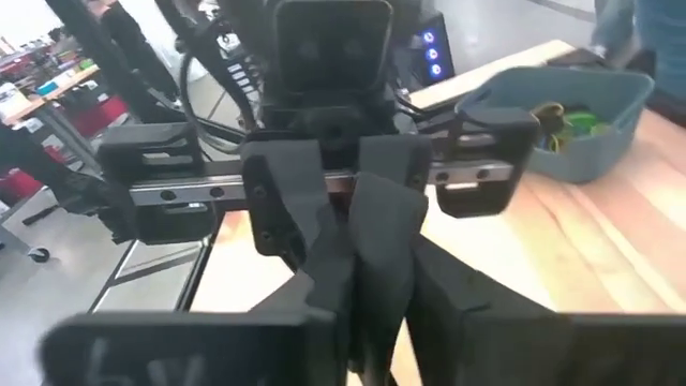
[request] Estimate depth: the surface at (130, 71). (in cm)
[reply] approximately 55.3 centimeters
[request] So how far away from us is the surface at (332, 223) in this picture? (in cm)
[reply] approximately 11.9 centimeters
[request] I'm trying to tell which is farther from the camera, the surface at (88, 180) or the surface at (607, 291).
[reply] the surface at (88, 180)
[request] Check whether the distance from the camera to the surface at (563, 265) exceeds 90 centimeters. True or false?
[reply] false
